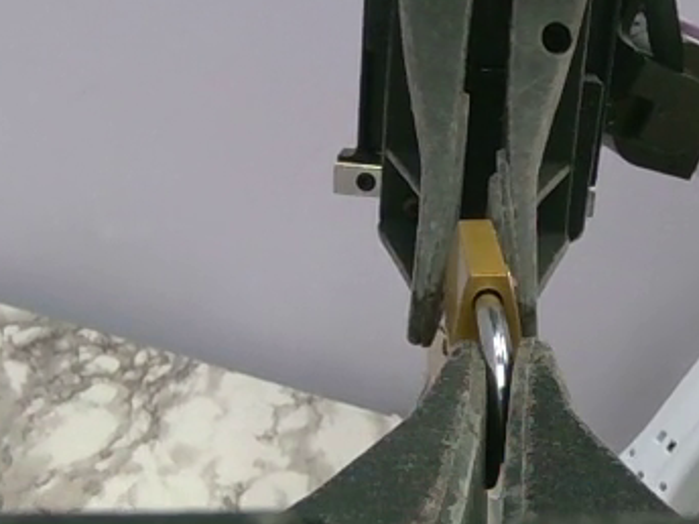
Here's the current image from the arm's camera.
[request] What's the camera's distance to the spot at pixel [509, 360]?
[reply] 5.3 in
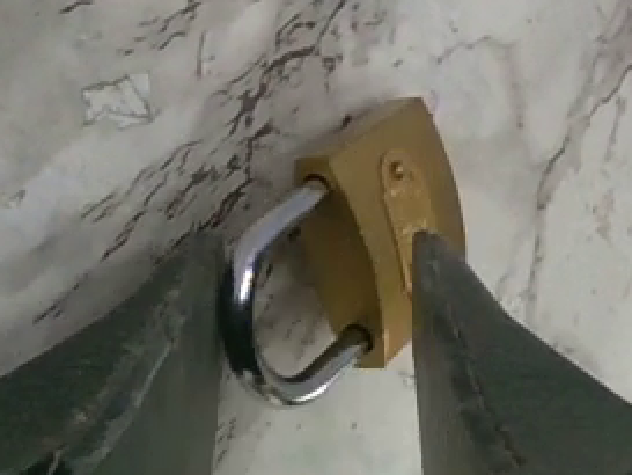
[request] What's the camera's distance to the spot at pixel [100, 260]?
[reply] 5.9 in
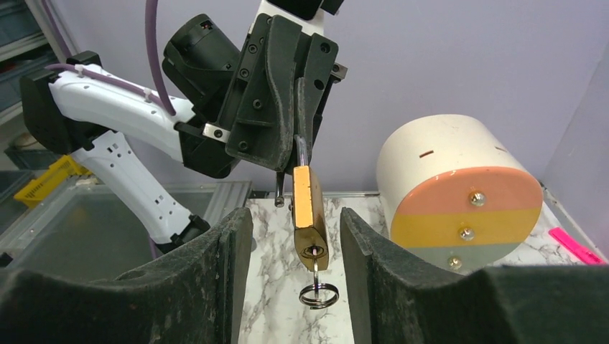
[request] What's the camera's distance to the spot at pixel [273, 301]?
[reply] 22.7 in
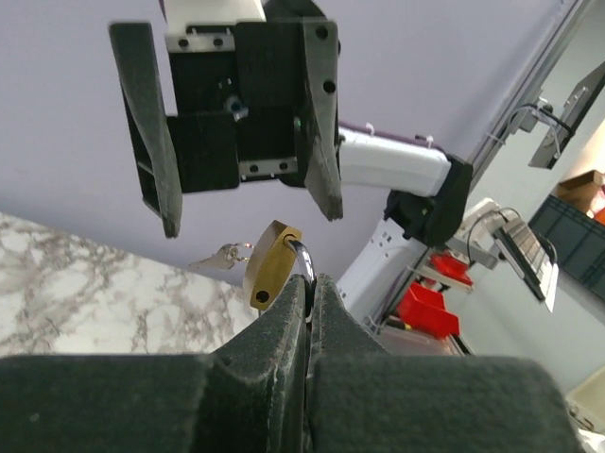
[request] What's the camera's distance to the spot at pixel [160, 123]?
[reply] 8.5 in
